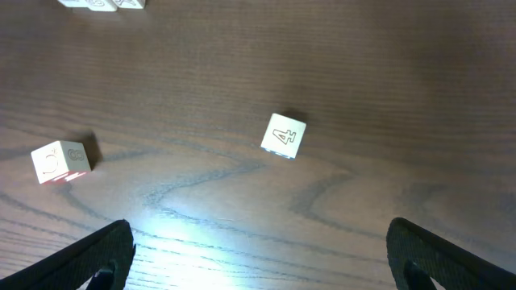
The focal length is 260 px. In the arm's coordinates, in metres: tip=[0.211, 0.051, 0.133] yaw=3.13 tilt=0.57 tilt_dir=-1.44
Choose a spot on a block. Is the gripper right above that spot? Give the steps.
Block: at (60, 159)
Spot straight below the gripper: (270, 204)
Error right in the picture ≈ -0.185 m
Error up in the picture ≈ 0.038 m
Picture right, in the arm's axes = (cos(yaw), sin(yaw)) = (cos(3.13), sin(3.13)) = (-1.000, 0.012)
Picture up, in the arm's axes = (-sin(yaw), cos(yaw)) = (-0.012, -1.000)
Move = error right × picture right + error up × picture up = -0.185 × (-1.000, 0.012) + 0.038 × (-0.012, -1.000) = (0.185, -0.040) m
New position = tip + move = (0.211, 0.051) + (0.185, -0.040) = (0.396, 0.011) m
Length of the move = √(0.185² + (-0.040)²) = 0.189 m
Lined up (within 0.02 m)? 0.189 ≥ 0.02, so no
